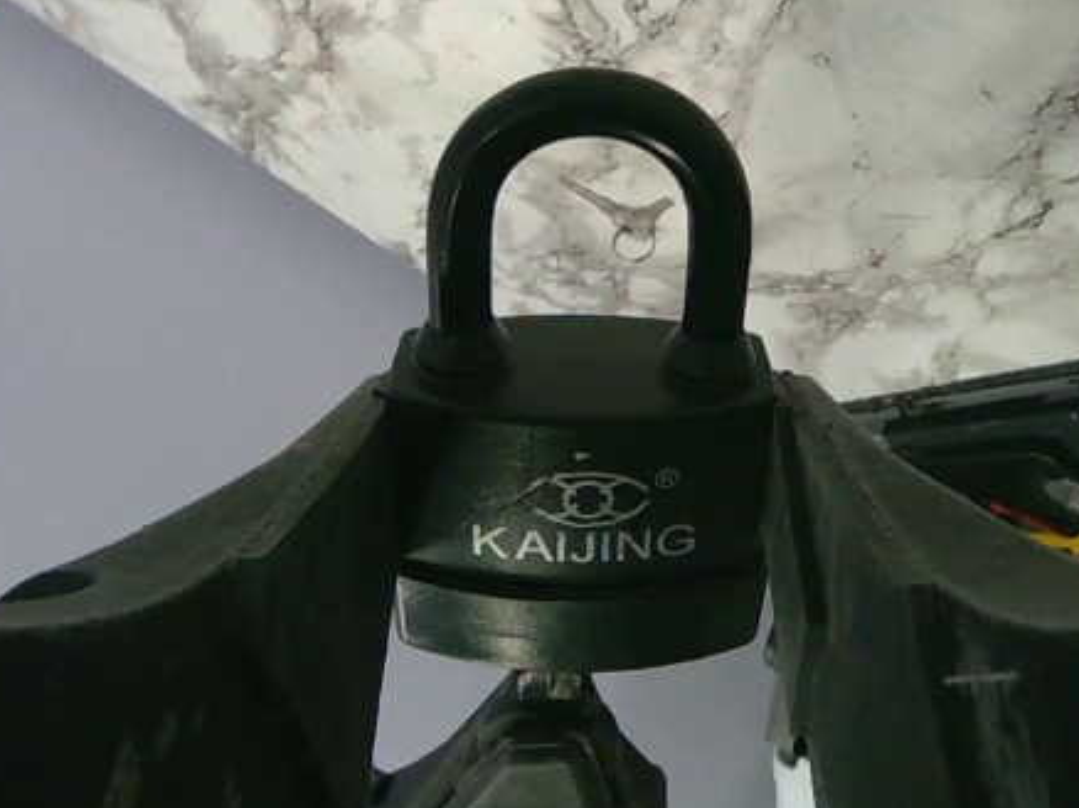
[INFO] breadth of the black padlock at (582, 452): 5.4cm.
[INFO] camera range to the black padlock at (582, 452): 12.9cm.
